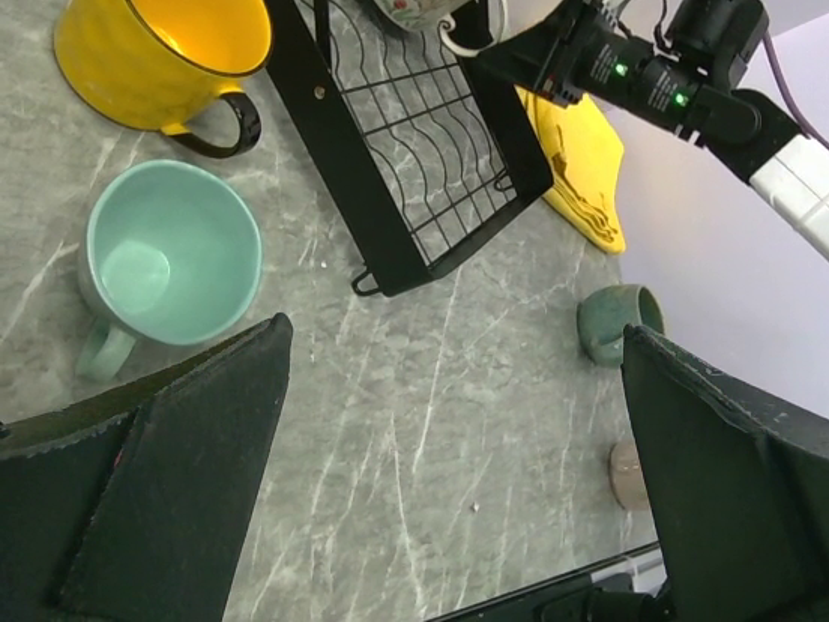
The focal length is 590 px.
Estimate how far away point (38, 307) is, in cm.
28.5
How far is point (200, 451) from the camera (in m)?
0.103
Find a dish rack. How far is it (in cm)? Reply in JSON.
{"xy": [422, 144], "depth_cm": 58.3}
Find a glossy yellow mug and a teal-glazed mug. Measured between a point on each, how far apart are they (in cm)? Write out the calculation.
Glossy yellow mug: at (201, 36), depth: about 36.2 cm
Teal-glazed mug: at (168, 268), depth: about 33.7 cm
Gap across the image: about 14.4 cm
Depth gap = 36.2 - 33.7 = 2.5 cm
Total distance = sqrt(gap across the image^2 + depth gap^2) = sqrt(14.4^2 + 2.5^2) = 14.6 cm
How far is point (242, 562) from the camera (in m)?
0.331
